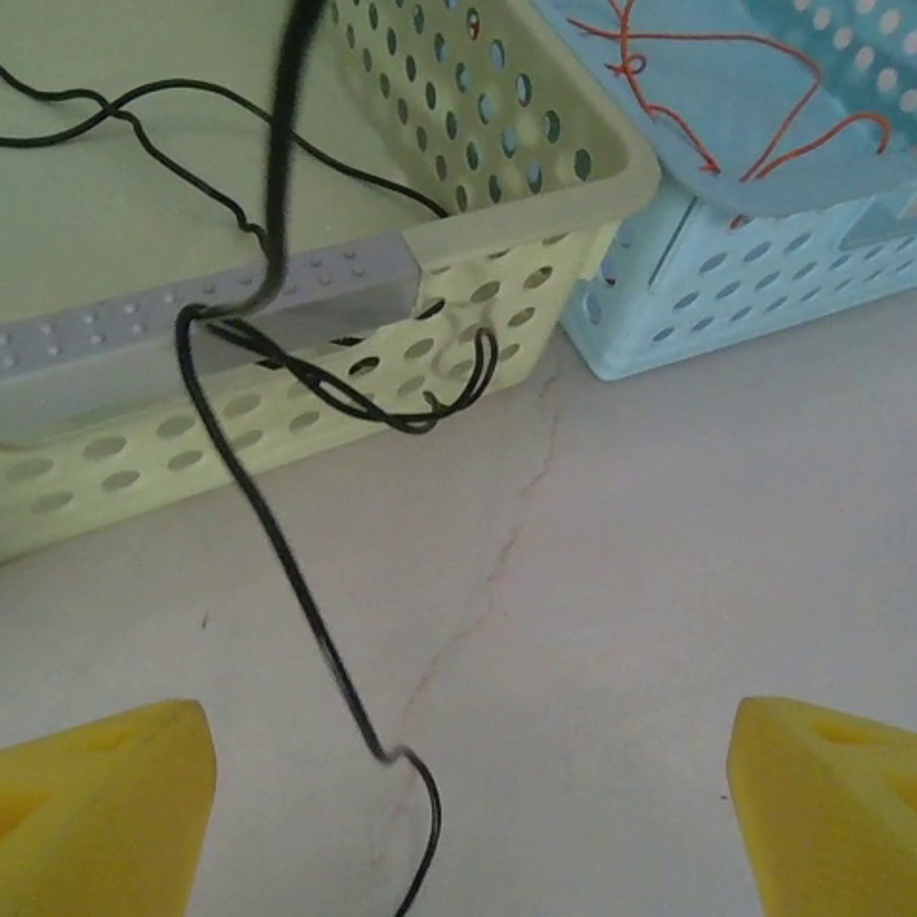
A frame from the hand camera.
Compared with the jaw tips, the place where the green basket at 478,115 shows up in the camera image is higher.
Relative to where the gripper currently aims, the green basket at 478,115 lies 0.3 centimeters to the right and 6.7 centimeters up.
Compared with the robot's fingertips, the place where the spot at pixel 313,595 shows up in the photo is higher.
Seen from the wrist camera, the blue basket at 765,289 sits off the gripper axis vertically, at 2.2 centimeters up.
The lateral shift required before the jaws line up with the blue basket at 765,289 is 8.5 centimeters to the right.
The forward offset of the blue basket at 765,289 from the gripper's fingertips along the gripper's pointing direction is 14.7 centimeters.
